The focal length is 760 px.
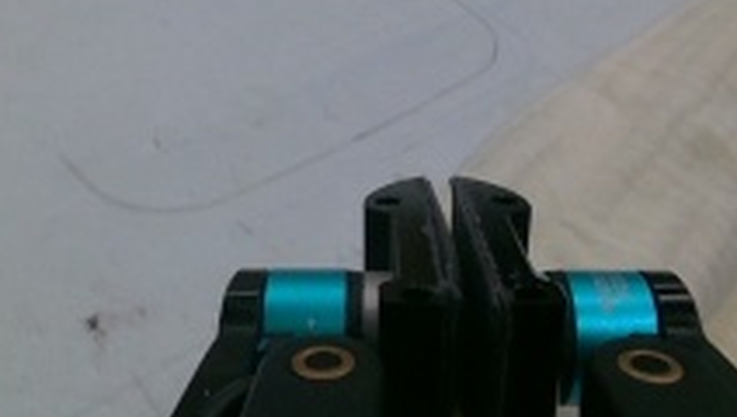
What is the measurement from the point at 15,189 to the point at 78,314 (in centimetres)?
4.4

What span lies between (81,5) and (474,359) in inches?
8.23

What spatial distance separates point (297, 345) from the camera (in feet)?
0.244

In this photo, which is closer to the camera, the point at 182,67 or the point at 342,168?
the point at 342,168

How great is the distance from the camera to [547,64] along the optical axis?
9.75 inches

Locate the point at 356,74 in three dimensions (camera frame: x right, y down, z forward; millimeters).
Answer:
(-4, -41, 233)

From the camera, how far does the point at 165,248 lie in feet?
0.587

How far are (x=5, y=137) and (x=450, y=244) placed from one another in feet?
0.498

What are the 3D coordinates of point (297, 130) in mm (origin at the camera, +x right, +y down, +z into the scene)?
(-20, -22, 213)

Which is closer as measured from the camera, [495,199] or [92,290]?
[495,199]

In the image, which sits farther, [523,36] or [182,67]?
[523,36]

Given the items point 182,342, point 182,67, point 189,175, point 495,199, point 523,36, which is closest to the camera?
point 495,199

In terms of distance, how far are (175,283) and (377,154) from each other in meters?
0.067

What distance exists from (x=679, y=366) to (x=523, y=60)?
18.8 centimetres

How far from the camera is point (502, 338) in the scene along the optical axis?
0.077m

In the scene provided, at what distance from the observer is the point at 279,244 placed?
0.603ft

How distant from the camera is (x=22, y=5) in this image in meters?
0.241

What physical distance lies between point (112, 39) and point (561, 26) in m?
0.151

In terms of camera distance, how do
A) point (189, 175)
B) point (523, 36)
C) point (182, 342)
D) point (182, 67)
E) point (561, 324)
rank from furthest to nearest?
point (523, 36) → point (182, 67) → point (189, 175) → point (182, 342) → point (561, 324)

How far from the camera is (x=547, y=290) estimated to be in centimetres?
7.9

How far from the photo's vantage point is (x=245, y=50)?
0.774 ft

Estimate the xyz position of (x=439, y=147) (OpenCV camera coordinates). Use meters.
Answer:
(0.020, -0.017, 0.214)

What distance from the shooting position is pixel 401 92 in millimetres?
230
